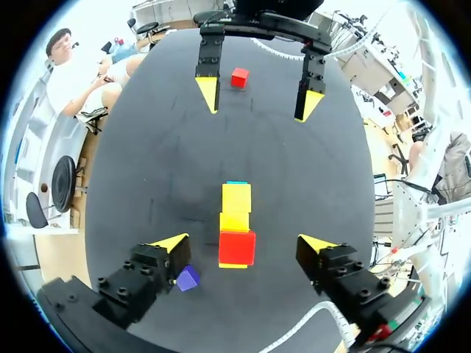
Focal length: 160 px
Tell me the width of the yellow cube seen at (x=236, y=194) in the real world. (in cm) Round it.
3

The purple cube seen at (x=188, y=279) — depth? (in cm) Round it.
19

